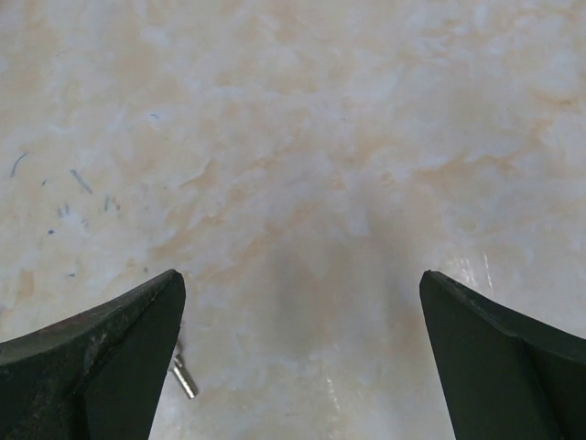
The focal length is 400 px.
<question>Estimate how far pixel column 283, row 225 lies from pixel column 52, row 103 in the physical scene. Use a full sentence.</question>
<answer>A string stretched from pixel column 52, row 103 to pixel column 283, row 225 would measure 19.5 cm.</answer>
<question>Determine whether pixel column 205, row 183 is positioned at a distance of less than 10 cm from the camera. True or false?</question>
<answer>false</answer>
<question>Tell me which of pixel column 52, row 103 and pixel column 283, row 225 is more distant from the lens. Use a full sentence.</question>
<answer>Of the pair pixel column 52, row 103 and pixel column 283, row 225, the one farther out is pixel column 52, row 103.</answer>
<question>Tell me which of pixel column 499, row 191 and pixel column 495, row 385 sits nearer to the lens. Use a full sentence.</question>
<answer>Of pixel column 499, row 191 and pixel column 495, row 385, nearest the camera position is pixel column 495, row 385.</answer>
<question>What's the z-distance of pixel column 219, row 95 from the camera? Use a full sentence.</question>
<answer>From the viewpoint of this photo, pixel column 219, row 95 is 26.1 cm away.</answer>
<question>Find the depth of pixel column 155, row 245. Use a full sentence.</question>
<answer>Pixel column 155, row 245 sits 25.4 cm from the camera.</answer>
